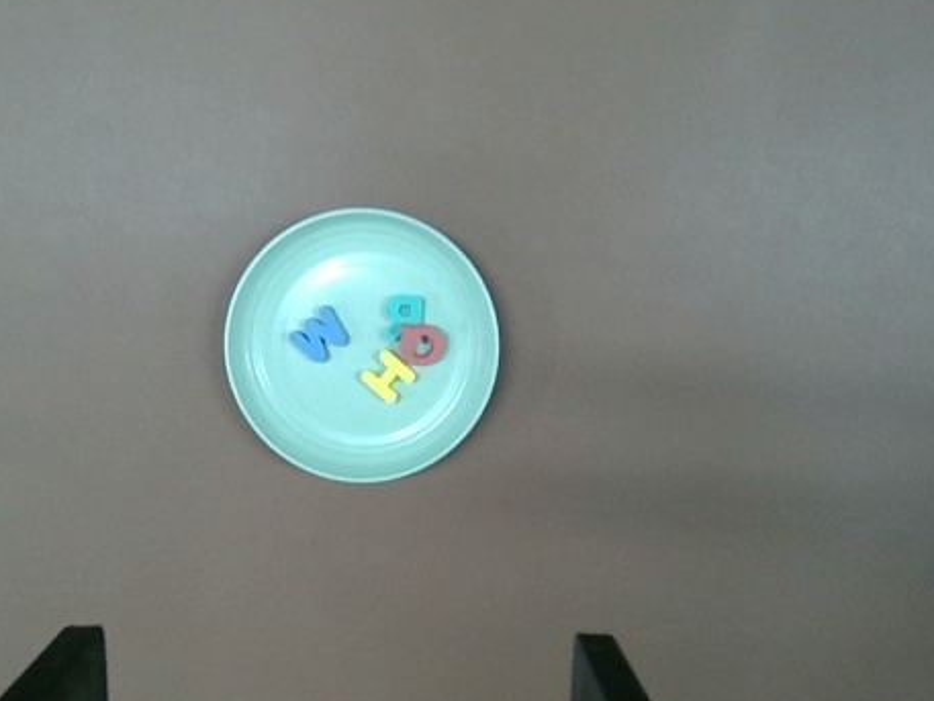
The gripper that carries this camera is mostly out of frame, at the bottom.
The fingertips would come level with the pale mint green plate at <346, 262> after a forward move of 17.1 in.
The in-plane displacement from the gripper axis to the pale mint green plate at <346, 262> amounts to 0.9 in left and 4.2 in up.
